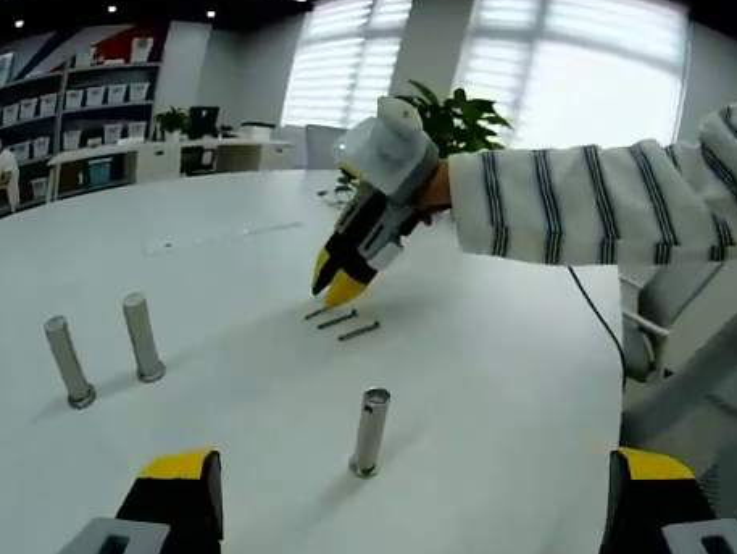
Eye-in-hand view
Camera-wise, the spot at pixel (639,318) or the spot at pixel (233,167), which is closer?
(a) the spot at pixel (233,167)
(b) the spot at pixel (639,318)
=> b
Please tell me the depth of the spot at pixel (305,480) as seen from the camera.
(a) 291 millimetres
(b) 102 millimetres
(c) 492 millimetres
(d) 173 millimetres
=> d
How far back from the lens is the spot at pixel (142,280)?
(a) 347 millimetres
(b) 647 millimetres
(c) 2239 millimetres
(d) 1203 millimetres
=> a
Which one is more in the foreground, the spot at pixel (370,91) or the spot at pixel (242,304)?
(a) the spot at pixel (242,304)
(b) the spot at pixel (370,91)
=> a
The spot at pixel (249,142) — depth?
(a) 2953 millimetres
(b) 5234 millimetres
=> a
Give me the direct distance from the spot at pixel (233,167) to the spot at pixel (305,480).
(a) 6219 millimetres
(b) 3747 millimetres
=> b
